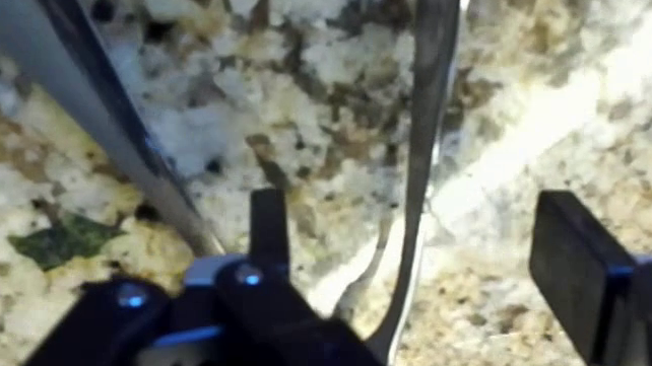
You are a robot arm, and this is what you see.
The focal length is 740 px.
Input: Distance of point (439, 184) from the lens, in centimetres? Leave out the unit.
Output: 19.2
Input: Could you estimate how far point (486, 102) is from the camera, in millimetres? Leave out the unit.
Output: 183
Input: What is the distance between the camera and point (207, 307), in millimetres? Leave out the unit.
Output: 123
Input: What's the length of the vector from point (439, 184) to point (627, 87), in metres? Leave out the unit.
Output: 0.051
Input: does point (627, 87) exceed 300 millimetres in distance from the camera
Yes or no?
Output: no
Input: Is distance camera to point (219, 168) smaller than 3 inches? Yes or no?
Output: no
